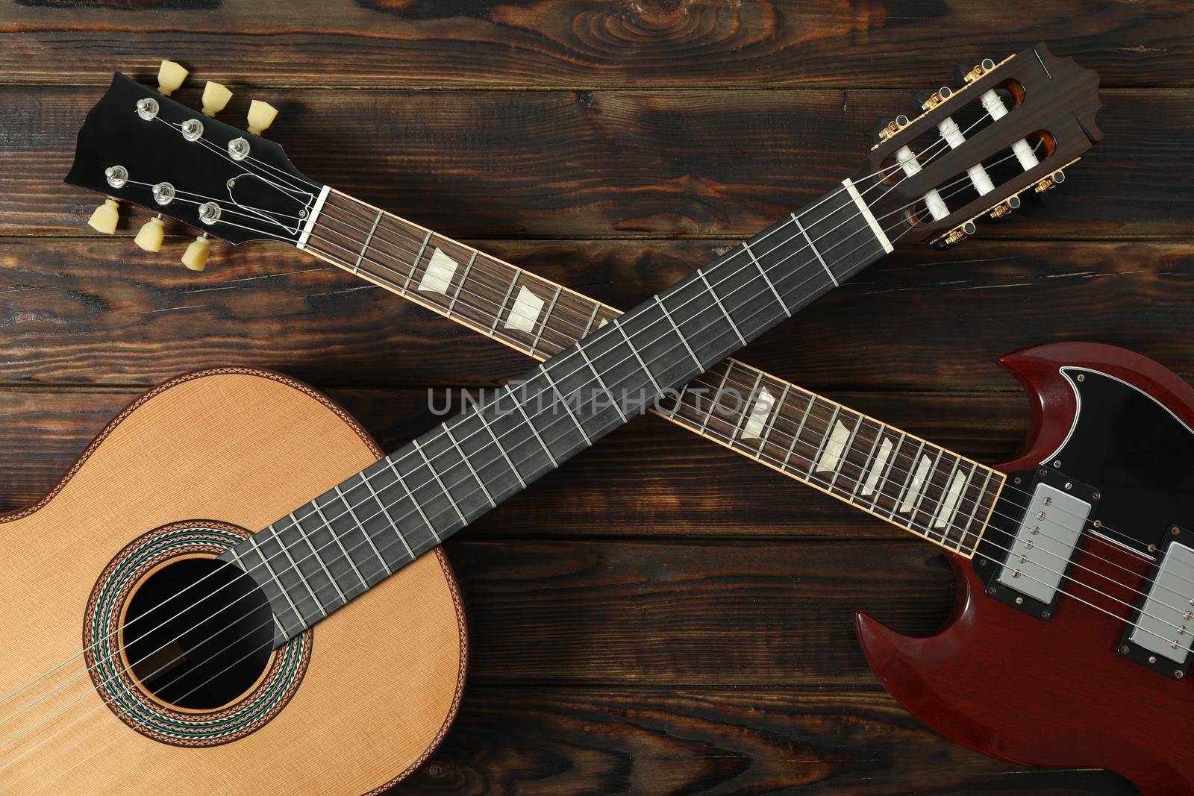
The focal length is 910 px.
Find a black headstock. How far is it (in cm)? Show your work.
Location: (190, 166)
Opposite edges: (83, 125), (310, 214)
Apparent span = √((310 − 83)² + (214 − 125)²) = 244 px
Physical span ≈ 13.8 cm
Distance = focal length × physical span / apparent span = 910 × 13.8 / 244 = 51.5 cm
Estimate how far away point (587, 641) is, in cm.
61.1
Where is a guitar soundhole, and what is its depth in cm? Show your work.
Location: (197, 634)
Opposite edges: (161, 567), (233, 700)
Apparent span = √((233 − 161)² + (700 − 567)²) = 151 px
Physical span ≈ 9.2 cm
Distance = focal length × physical span / apparent span = 910 × 9.2 / 151 = 55.4 cm
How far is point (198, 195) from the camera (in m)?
0.520
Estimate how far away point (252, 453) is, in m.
0.533
